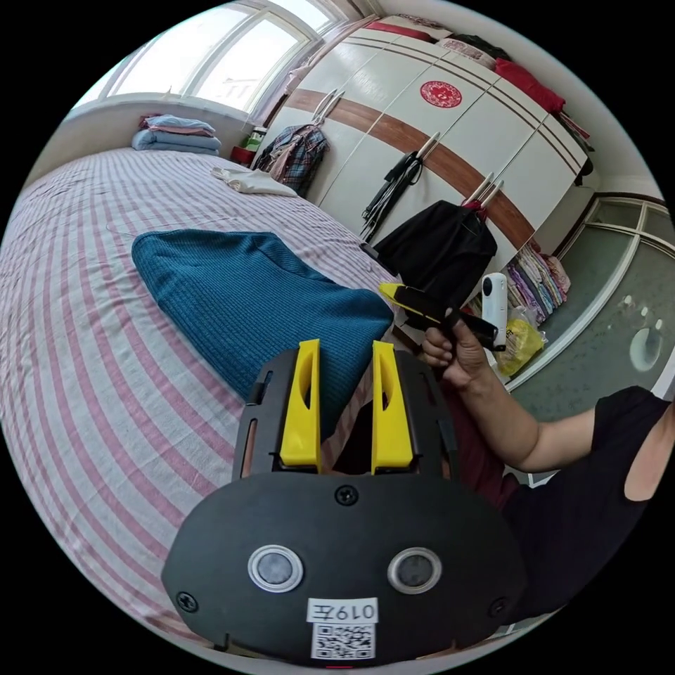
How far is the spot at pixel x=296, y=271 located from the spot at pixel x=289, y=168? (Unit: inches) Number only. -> 66.8
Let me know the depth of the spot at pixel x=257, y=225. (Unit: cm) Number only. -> 47.1
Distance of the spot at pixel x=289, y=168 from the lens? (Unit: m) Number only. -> 1.287
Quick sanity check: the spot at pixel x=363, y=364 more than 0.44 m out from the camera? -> no
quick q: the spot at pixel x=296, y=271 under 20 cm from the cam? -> no
